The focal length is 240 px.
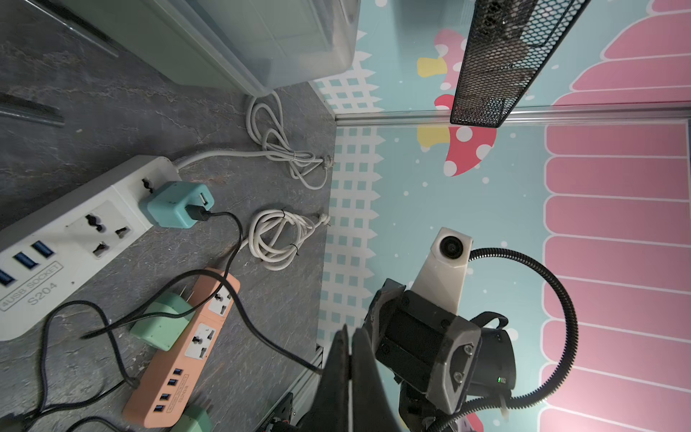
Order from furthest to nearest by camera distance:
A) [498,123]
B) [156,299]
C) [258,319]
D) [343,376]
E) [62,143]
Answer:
[258,319], [498,123], [156,299], [62,143], [343,376]

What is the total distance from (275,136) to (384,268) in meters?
0.51

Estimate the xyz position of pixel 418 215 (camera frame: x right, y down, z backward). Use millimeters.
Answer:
(222, 17, -770)

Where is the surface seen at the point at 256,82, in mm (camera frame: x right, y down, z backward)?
(-89, -115, -233)

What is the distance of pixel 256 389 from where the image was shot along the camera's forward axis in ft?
1.52

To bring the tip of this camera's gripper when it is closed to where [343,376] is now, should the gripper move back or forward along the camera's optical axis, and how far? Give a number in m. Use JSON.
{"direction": "back", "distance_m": 0.024}

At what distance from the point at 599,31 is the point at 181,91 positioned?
0.71 m

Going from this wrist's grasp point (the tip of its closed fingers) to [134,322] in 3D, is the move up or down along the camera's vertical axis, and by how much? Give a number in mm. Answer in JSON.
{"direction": "down", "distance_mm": 58}

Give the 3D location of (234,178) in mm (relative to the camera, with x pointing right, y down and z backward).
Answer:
(-179, -46, -377)

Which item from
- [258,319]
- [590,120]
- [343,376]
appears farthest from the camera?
[590,120]

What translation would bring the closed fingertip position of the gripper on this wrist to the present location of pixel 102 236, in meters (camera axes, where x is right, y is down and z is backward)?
(-0.201, -0.030, -0.101)

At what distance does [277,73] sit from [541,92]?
0.71 metres

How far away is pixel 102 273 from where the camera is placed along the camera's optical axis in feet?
0.73

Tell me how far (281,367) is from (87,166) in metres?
0.51

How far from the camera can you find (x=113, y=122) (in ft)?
0.74

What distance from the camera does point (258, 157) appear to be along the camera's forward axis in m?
0.43

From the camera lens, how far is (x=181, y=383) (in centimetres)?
27.5

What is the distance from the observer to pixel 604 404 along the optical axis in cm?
59.4

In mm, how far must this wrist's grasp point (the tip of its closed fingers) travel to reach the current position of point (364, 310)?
734

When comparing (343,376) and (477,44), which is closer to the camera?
(343,376)

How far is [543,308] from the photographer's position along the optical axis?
648 millimetres

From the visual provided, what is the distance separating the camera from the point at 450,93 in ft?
2.20

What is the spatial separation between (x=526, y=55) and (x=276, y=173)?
16.43 inches

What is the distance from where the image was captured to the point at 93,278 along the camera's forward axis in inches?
8.54

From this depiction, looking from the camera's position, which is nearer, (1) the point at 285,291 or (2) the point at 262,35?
(2) the point at 262,35

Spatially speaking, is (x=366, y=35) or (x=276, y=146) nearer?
(x=276, y=146)

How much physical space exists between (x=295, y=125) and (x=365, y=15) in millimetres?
244
